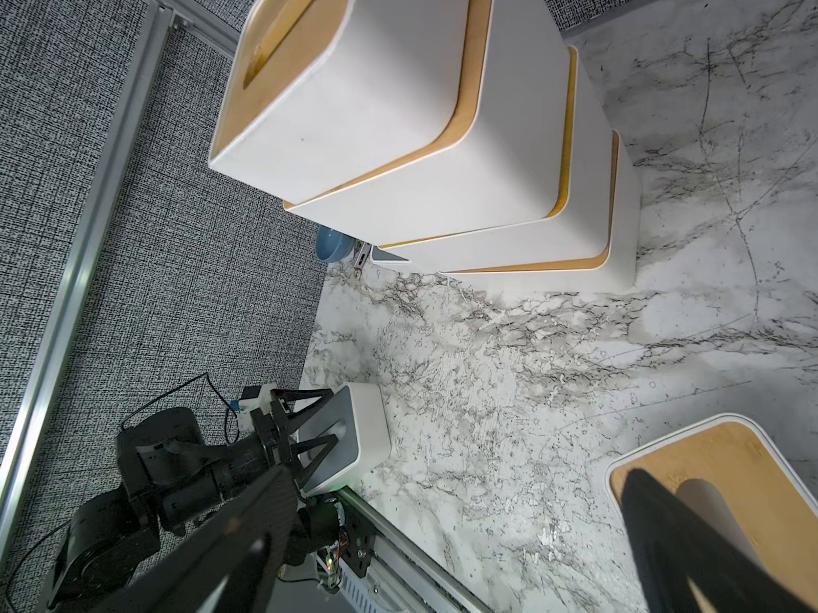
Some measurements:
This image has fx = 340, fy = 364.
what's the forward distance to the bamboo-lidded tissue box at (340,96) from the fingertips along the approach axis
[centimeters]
10.5 centimeters

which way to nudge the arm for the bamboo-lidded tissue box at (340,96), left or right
Left

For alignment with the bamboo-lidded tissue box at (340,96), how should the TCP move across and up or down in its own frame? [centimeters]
5.3 centimeters left; 9.4 centimeters up

